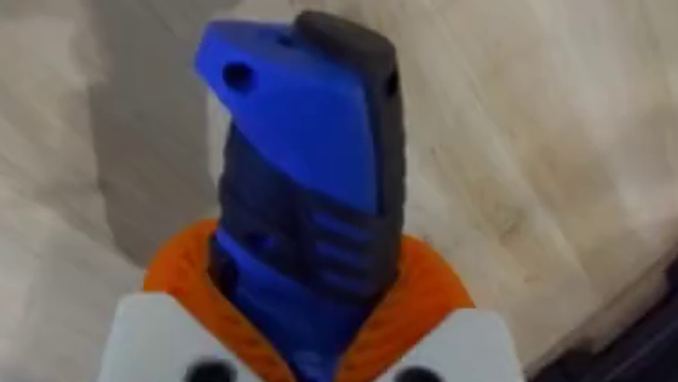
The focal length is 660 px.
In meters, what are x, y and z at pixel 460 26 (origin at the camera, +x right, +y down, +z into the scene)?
(0.057, -0.079, 0.318)

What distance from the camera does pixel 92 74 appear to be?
0.838ft

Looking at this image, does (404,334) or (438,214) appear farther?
(438,214)

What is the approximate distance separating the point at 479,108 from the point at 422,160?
40 mm

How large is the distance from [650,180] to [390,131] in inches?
13.54

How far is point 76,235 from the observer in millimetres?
288

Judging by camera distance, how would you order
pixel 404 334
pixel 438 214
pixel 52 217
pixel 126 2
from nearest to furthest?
pixel 404 334 < pixel 126 2 < pixel 52 217 < pixel 438 214

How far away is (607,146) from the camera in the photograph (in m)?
0.408

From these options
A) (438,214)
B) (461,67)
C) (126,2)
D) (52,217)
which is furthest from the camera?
(438,214)

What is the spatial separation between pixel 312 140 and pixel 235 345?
51 mm

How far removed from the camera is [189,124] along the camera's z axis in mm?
284

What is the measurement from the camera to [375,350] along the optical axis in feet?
0.497

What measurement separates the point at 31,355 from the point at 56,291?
41 mm

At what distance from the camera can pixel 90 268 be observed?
0.985 feet

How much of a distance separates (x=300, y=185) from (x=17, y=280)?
0.625ft

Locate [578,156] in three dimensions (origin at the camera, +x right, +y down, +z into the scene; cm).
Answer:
(14.2, -2.0, 40.2)

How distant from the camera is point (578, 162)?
40.5cm

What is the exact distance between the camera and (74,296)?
0.305m

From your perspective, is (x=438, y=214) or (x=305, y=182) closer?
(x=305, y=182)

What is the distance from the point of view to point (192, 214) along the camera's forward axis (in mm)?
309

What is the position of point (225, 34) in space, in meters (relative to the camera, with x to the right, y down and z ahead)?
(-0.026, -0.036, 0.150)

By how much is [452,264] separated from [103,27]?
25.0cm

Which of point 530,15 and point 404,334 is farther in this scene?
point 530,15
